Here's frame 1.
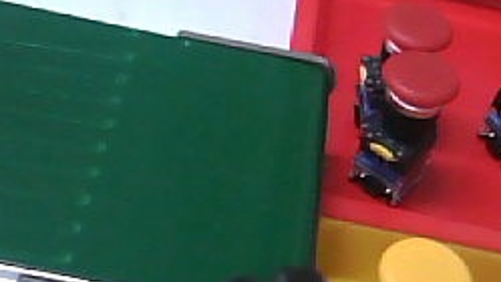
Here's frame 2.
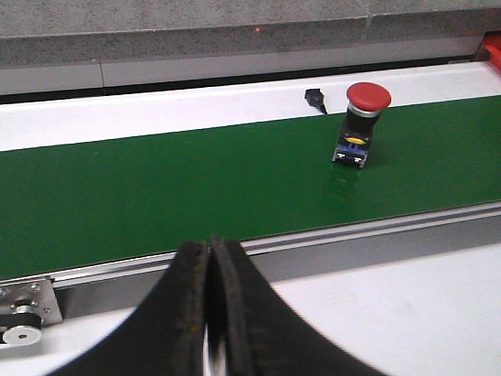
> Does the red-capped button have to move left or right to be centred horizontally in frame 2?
Left
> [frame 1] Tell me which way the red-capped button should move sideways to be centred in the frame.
Left
